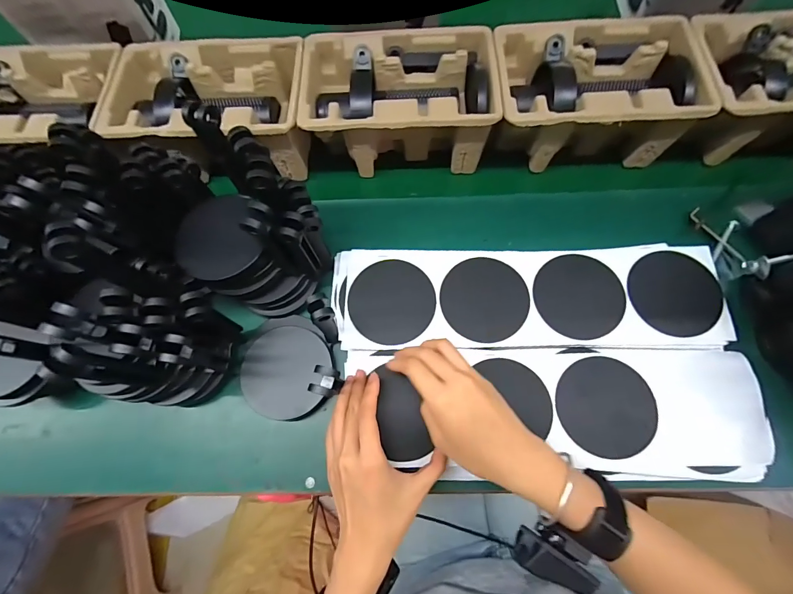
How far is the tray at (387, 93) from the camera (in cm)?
47.3
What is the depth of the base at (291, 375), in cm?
41.7
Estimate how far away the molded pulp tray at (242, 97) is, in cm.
48.0
